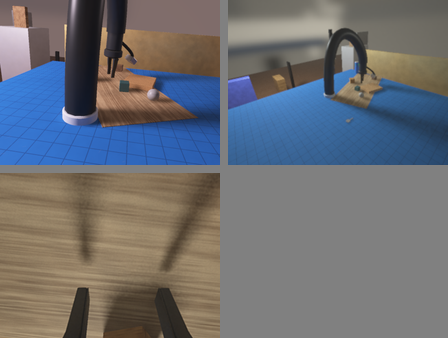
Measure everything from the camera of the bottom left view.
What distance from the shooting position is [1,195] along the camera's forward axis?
0.08 metres

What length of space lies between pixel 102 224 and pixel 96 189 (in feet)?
0.06

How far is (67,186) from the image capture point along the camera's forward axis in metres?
0.07

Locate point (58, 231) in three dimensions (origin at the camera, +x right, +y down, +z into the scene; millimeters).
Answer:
(-29, -14, 89)

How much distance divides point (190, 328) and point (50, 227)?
0.507 feet

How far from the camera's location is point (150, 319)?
0.489 ft

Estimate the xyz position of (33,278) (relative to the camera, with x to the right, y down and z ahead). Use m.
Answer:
(-0.056, 0.017, 0.117)

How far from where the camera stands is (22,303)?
0.14 metres

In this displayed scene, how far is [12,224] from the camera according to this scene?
87 mm

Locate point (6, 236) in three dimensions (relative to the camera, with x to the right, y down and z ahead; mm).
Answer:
(-61, -11, 93)

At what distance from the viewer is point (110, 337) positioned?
0.538ft

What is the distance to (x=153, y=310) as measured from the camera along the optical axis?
0.14 m

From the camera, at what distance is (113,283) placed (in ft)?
0.39

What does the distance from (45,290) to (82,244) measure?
0.06 meters

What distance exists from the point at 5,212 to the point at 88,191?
4.5 cm

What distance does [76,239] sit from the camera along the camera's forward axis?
0.09m
